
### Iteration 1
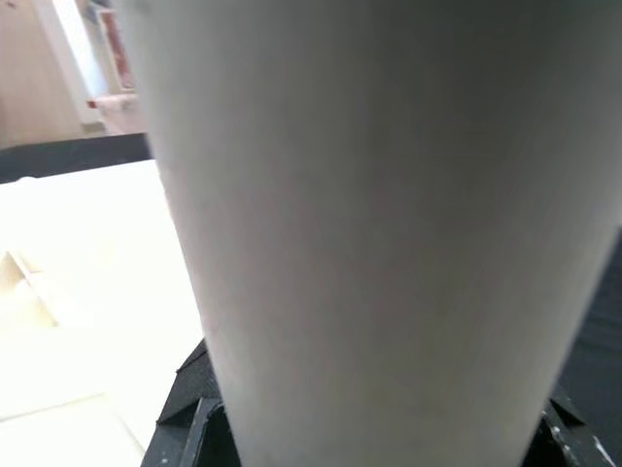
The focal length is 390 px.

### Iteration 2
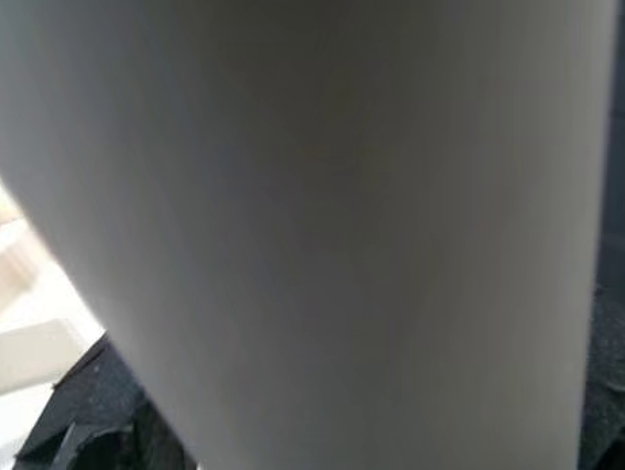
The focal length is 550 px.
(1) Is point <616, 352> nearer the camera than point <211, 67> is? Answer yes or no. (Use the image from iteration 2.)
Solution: No
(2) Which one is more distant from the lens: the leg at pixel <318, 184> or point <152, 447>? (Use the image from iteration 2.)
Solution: Point <152, 447>
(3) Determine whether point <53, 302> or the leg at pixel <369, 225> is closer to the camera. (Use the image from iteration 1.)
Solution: The leg at pixel <369, 225>
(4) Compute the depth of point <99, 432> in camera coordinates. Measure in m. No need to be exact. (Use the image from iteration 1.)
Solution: ~0.21 metres
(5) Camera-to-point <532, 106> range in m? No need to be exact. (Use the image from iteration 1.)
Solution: ~0.04 metres
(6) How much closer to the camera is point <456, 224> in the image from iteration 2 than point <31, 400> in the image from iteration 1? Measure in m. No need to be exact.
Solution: 0.18 metres
